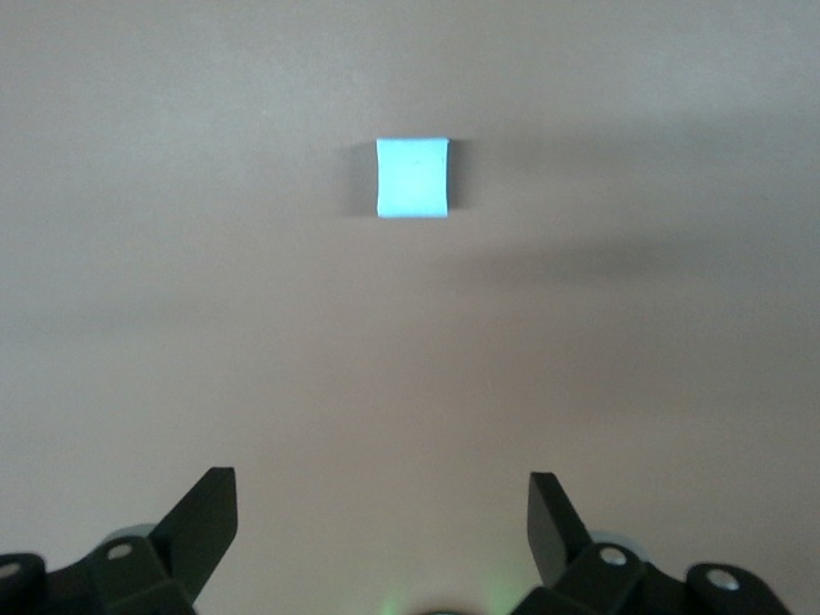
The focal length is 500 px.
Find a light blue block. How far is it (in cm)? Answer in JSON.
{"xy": [411, 163], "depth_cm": 40.5}
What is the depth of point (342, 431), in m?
0.561
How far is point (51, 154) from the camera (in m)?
0.466
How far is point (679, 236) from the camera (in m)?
0.472
